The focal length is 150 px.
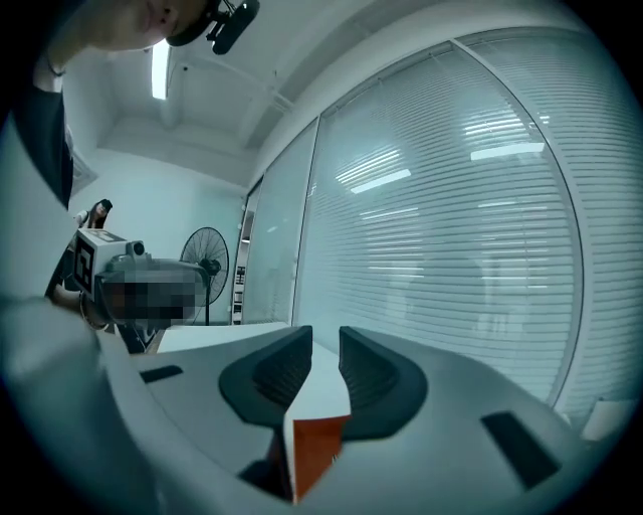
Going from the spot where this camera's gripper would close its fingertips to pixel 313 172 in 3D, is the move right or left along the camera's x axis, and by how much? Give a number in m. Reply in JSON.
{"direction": "left", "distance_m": 0.057}

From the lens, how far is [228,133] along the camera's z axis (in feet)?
7.079

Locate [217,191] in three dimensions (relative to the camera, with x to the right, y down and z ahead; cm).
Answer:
(-180.4, -105.7, 216.9)

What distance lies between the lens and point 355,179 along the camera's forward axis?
674mm

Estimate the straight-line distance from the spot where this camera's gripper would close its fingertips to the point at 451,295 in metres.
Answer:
0.429

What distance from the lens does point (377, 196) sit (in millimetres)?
573

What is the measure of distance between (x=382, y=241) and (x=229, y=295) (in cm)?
254.7

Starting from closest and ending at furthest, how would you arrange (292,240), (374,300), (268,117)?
(374,300) < (292,240) < (268,117)

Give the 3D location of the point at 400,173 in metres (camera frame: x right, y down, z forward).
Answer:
(0.291, -0.305, 0.501)

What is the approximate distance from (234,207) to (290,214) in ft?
6.213

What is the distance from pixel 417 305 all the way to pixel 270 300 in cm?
99.1

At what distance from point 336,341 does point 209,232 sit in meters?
1.583

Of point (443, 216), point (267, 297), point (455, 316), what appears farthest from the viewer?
point (267, 297)

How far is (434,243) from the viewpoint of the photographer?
393 millimetres

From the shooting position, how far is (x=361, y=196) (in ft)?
2.082

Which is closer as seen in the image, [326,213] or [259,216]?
[326,213]

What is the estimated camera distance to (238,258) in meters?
2.318

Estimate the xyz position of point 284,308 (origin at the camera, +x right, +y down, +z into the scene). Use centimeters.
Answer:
(-25.1, 35.3, 93.3)

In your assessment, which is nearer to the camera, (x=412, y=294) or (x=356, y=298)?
(x=412, y=294)

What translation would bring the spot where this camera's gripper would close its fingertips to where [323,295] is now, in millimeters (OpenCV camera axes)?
(4, 149, 618)

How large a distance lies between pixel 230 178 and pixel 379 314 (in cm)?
303.8

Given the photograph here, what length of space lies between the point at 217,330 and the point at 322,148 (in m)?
1.276

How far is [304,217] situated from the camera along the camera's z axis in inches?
36.31

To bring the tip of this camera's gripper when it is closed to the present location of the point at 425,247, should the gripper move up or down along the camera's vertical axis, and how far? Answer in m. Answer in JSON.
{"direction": "up", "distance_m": 0.071}

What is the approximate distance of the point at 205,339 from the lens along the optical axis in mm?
521

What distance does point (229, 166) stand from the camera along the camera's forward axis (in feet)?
7.548

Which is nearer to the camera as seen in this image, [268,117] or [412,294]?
[412,294]
